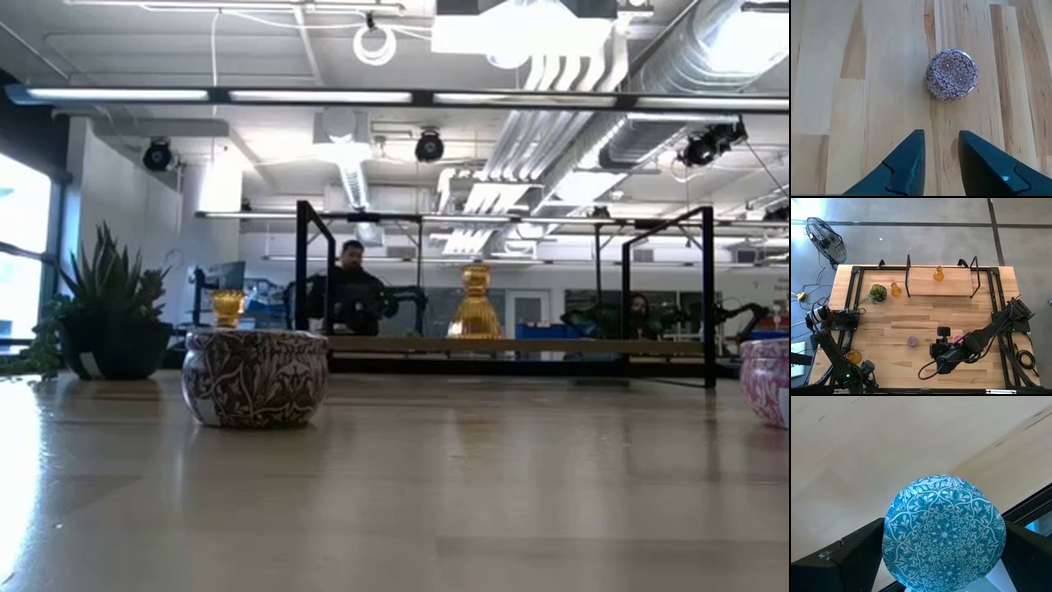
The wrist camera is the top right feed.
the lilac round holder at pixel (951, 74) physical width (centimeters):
6
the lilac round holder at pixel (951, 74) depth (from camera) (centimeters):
31
